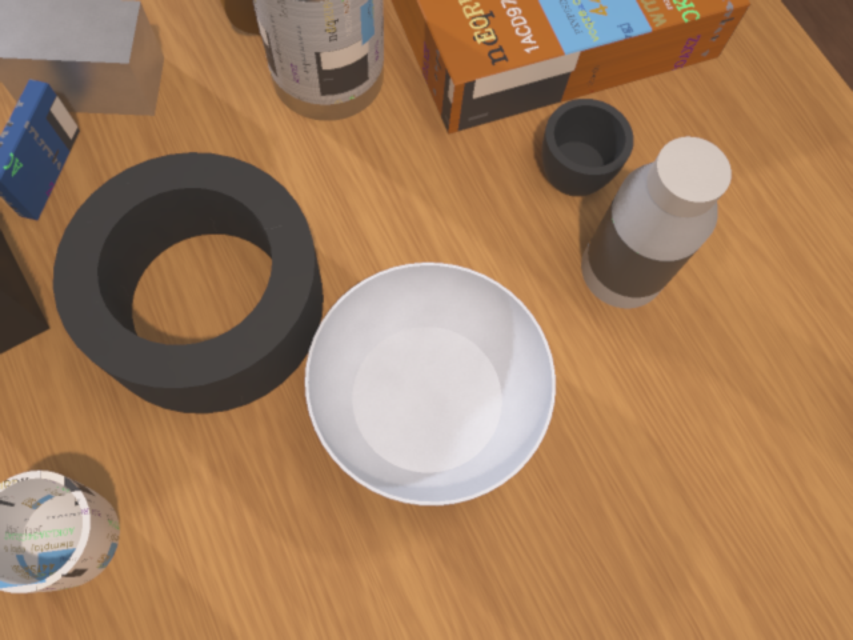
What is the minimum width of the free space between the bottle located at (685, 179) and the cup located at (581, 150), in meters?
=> 0.018
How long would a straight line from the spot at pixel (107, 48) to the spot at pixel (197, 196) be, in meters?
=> 0.095
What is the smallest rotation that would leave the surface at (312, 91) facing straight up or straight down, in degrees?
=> 90
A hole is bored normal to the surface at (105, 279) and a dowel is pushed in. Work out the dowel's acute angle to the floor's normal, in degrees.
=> 90
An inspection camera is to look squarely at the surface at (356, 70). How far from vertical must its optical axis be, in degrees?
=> 90
